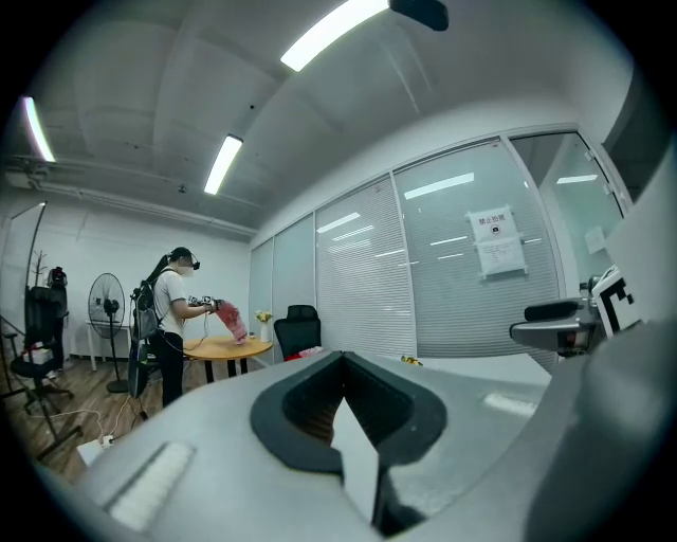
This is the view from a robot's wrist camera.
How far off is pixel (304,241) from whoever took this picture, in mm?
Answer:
approx. 2018 mm
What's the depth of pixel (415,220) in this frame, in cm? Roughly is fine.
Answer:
approx. 118 cm
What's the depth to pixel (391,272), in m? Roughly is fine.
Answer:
approx. 1.27 m
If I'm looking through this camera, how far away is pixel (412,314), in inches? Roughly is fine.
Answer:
approx. 44 in
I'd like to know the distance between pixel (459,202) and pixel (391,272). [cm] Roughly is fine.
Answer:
approx. 76 cm
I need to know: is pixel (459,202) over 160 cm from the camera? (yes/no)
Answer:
no
